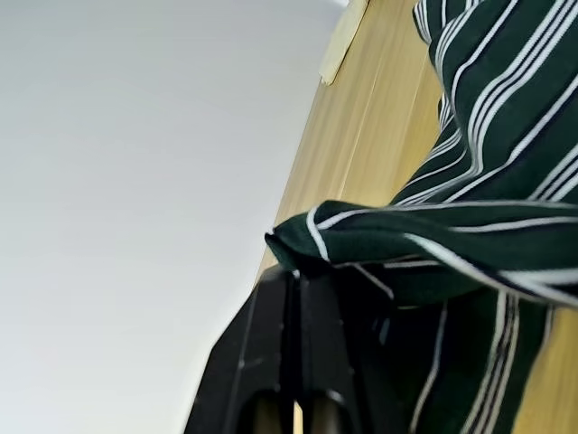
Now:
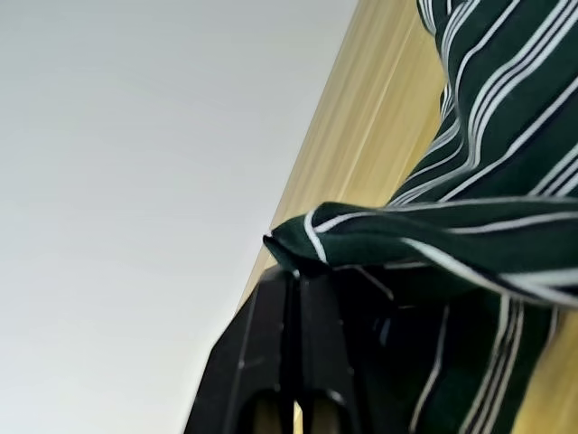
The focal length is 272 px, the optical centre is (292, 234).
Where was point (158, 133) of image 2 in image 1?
[134, 223]
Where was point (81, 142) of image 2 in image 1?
[53, 239]
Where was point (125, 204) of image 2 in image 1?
[97, 298]
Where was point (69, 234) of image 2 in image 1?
[34, 337]
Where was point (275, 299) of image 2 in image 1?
on the gripper
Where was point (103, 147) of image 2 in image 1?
[76, 242]
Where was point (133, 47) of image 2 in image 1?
[110, 147]
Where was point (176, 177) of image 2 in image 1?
[152, 264]
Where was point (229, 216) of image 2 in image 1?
[208, 298]
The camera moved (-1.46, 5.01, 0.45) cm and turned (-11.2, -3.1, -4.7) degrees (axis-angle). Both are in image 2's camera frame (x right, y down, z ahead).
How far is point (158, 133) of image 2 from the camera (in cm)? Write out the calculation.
Same point in image 1: (134, 223)
Lens distortion: small
Without the rotation = (134, 223) rotated by (11.2, 3.1, 4.7) degrees = (152, 157)
Shift in y = 157 - 133 = 24 px
Pixels from centre = 157 - 234 = -77 px
Depth = (focal length · move down - pixels from centre · move ahead) / shift = (272 · 5.01 - (-77) · 0.45) / 24 = (1362.72 - (-34.65)) / 24 = 1397.37 / 24 = 58.2 cm
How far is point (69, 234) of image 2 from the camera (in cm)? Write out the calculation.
Same point in image 1: (34, 337)
Lens distortion: small
Without the rotation = (34, 337) rotated by (11.2, 3.1, 4.7) degrees = (66, 258)
Shift in y = 258 - 234 = 24 px
Pixels from centre = 258 - 234 = 24 px
Depth = (focal length · move down - pixels from centre · move ahead) / shift = (272 · 5.01 - 24 · 0.45) / 24 = (1362.72 - 10.8) / 24 = 1351.92 / 24 = 56.3 cm
